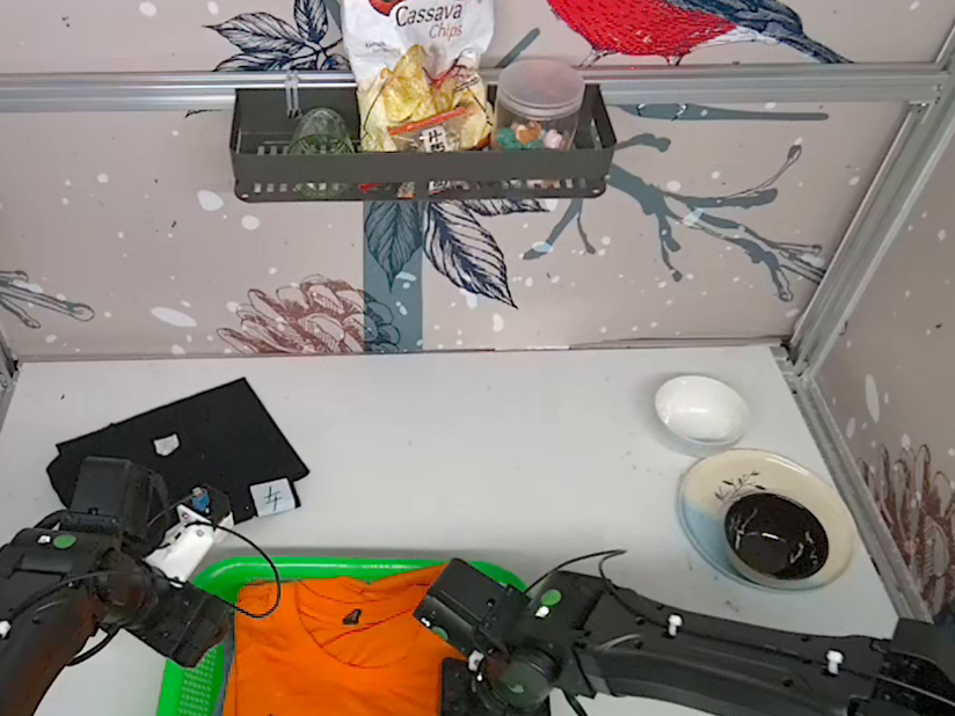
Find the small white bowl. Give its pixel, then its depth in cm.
(695, 409), 112.7 cm
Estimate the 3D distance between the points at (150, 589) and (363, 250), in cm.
62.6
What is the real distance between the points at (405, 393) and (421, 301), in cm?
14.5
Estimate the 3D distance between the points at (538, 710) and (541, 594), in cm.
12.8
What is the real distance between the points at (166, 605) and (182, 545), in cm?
5.6
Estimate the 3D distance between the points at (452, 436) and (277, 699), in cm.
43.5
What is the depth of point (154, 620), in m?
0.731
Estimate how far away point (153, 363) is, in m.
1.248
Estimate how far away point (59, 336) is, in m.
1.247
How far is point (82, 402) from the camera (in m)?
1.188
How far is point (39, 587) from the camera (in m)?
0.564
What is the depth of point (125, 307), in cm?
121.8
